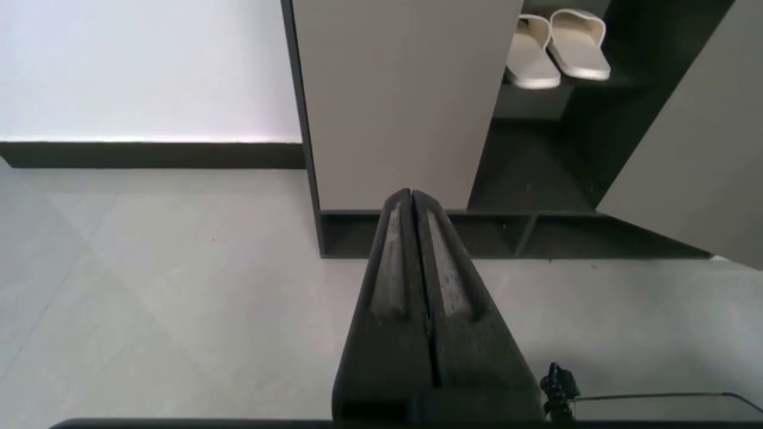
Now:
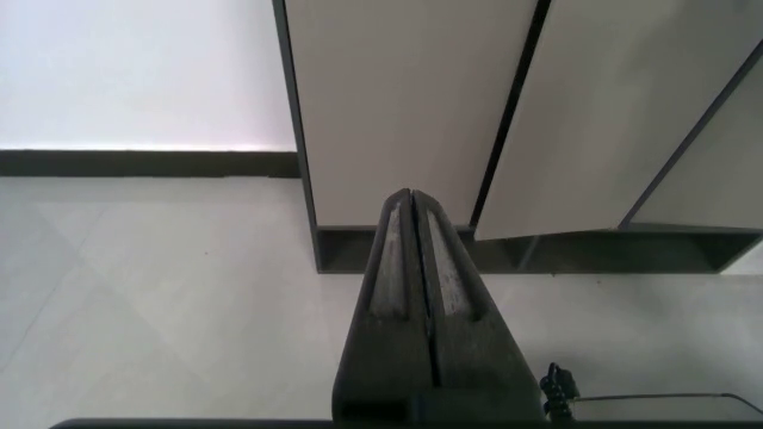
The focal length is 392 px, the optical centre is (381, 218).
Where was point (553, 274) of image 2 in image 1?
[550, 261]
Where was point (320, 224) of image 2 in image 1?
[323, 209]
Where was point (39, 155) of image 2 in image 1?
[49, 148]
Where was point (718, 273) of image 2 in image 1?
[709, 258]
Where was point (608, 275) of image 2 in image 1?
[603, 262]
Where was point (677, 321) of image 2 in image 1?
[670, 304]
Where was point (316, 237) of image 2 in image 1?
[320, 222]
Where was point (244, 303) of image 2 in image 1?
[250, 288]
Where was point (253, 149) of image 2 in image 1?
[257, 141]
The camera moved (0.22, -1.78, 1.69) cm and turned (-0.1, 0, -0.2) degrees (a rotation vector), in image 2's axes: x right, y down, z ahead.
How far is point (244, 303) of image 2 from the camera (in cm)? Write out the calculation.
Match in image 1: (250, 288)
Lens distortion: small
Corrected for the turn = (250, 288) rotated by (0.1, 0, 0.2) degrees = (250, 287)
Shift in y = 287 - 303 = -16 px
Pixels from centre = 287 - 218 = 69 px
Depth = (focal length · move down - pixels from centre · move ahead) / shift = (392 · (-1.78) - 69 · 1.69) / (-16) = (-697.76 - 116.61) / (-16) = -814.37 / (-16) = 50.9 cm
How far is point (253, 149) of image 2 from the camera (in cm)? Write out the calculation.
Match in image 1: (257, 141)
Lens distortion: small
Corrected for the turn = (257, 141) rotated by (0.1, 0, 0.2) degrees = (257, 140)
Shift in y = 140 - 149 = -9 px, too small to triangulate
Depth ≈ 61.4 cm
